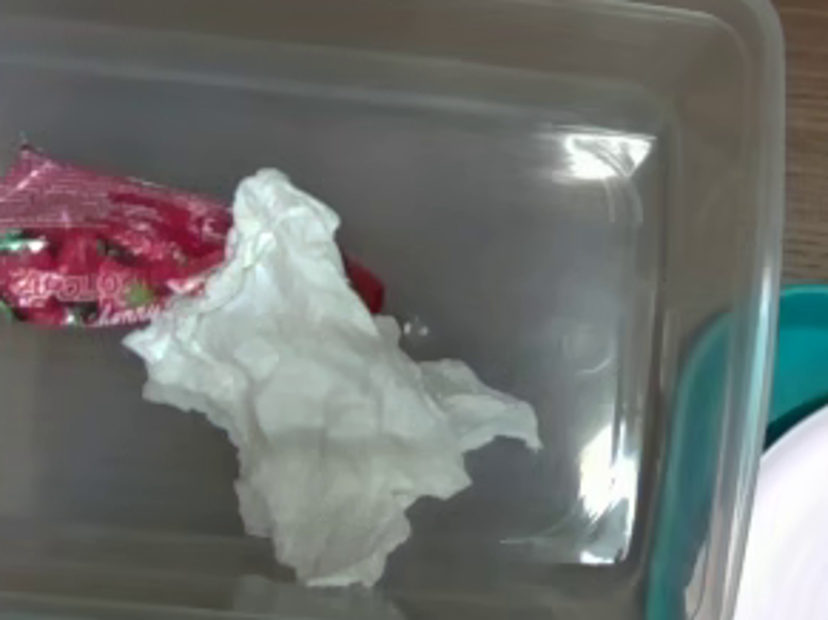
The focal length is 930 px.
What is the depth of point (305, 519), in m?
0.294
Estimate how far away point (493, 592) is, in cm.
33.3
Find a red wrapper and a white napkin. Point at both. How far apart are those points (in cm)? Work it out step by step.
Red wrapper: pixel (101, 246), depth ≈ 28.7 cm
White napkin: pixel (354, 419), depth ≈ 29.2 cm
Gap across the image ≈ 9.5 cm
Depth gap = 29.2 − 28.7 = 0.5 cm
Distance = √(gap across the image² + depth gap²) = √(9.5² + 0.5²) = 9.5 cm
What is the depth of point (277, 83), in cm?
32.9
